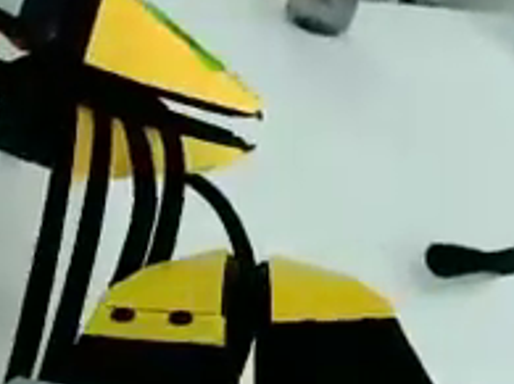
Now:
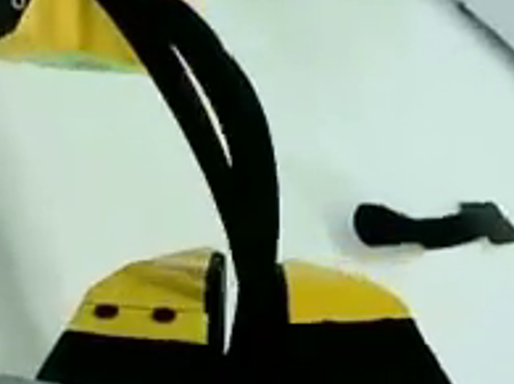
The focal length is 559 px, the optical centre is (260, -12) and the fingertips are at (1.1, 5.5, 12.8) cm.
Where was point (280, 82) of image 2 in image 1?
[361, 156]
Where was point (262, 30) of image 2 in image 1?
[344, 114]
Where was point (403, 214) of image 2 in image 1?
[476, 249]
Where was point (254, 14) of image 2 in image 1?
[335, 102]
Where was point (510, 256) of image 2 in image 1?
out of view
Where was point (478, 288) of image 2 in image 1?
out of view
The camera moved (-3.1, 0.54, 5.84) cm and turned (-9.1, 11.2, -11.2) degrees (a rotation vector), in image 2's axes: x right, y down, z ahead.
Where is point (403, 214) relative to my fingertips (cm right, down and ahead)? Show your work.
Same point in image 1: (476, 249)
Lens distortion: too large to triangulate
Estimated depth ≈ 25.3 cm
Right of the camera ≈ 7.1 cm
Down from the camera ≈ 11.2 cm
From the fingertips = (right, down, depth) - fingertips = (7.1, 11.2, 25.3) - (1.1, 5.5, 12.8) = (6.0, 5.7, 12.5) cm
Would the fingertips close on that exact spot? no
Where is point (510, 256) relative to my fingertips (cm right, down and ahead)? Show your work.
Same point in image 1: out of view, so can't triangulate
Estimated depth ≈ 26.0 cm
Right of the camera ≈ 13.7 cm
Down from the camera ≈ 14.8 cm
From the fingertips = (right, down, depth) - fingertips = (13.7, 14.8, 26.0) - (1.1, 5.5, 12.8) = (12.6, 9.3, 13.2) cm
Would the fingertips close on that exact spot? no
